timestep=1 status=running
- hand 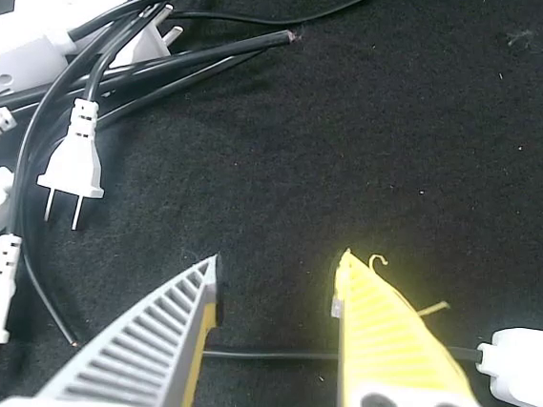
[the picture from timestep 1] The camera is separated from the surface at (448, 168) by 8.5 in.
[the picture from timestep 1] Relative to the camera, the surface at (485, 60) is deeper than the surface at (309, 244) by 2.1 in.
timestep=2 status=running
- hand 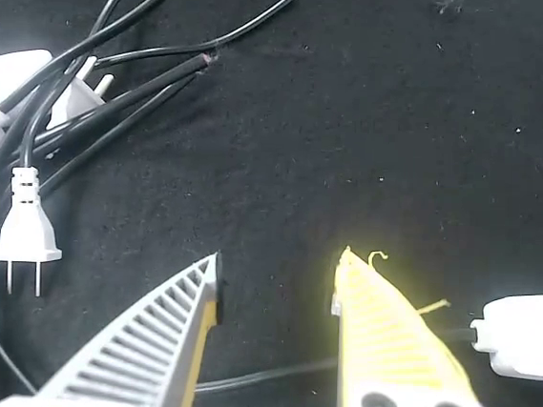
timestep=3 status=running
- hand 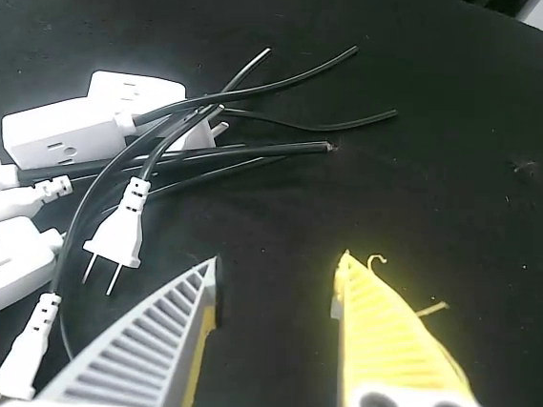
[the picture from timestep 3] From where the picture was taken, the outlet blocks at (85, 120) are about 8.0 in away.
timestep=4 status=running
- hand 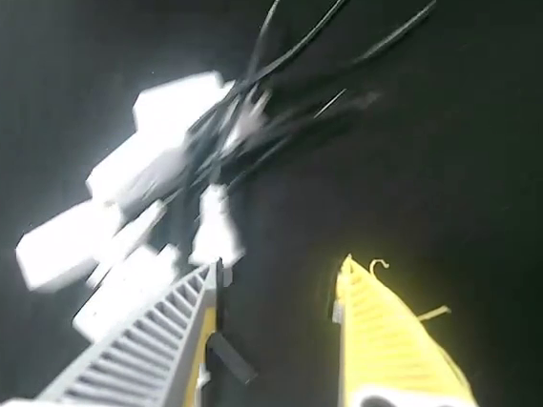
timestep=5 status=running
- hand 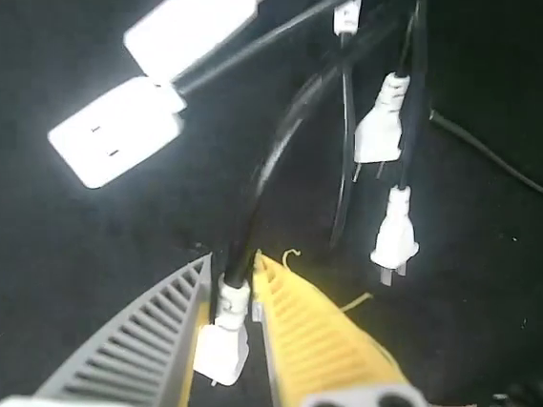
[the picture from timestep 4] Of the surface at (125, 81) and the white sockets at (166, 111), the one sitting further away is the surface at (125, 81).
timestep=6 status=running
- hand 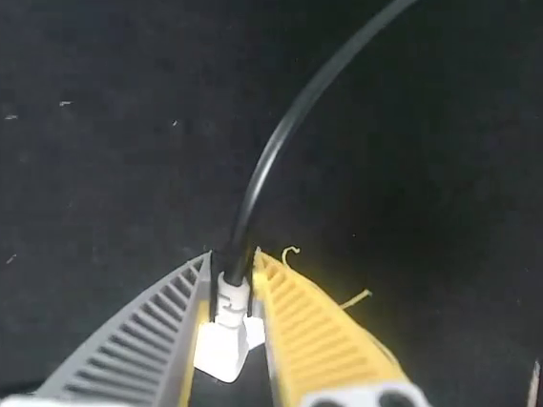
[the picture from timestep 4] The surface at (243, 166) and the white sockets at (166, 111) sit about 2.0 in from each other.
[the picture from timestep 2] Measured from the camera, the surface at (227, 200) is 8.0 in away.
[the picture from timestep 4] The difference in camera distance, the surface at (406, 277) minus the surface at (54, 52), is -3.2 in.
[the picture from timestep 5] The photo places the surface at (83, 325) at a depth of 10.0 in.
